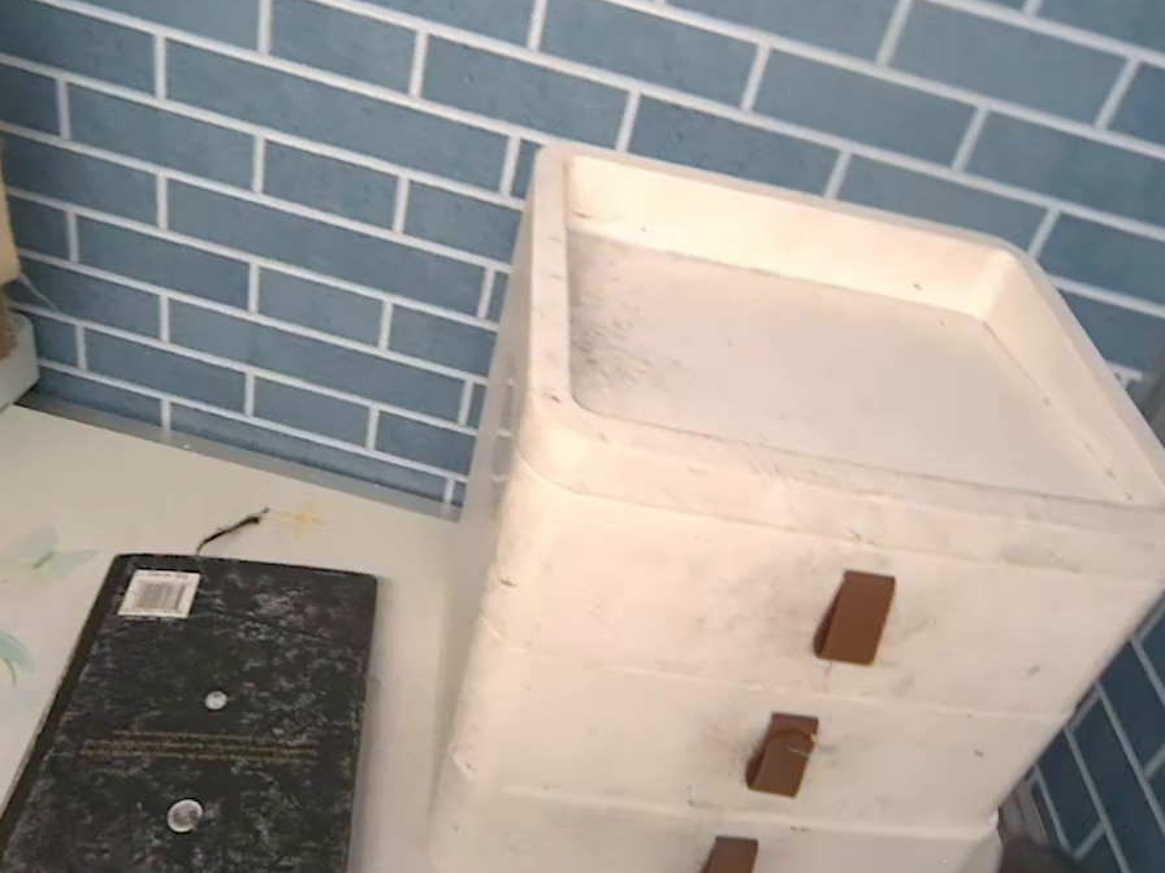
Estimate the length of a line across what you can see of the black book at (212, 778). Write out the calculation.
Actual size ≈ 15.4 cm
Opposite edges: (25, 758), (357, 795)
Size in the image = √((357 − 25)² + (795 − 758)²) = 334 px
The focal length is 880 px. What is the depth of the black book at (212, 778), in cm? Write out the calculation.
Depth = focal length × actual size ÷ size in the image = 880 × 15.4 ÷ 334 = 40.6 cm
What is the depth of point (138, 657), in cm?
46.0
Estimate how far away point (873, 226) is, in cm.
45.3
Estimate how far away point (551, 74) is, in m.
0.51
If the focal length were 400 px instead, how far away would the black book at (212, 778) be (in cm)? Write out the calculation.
Depth = focal length × actual size ÷ size in the image = 400 × 15.4 ÷ 334 = 18.4 cm
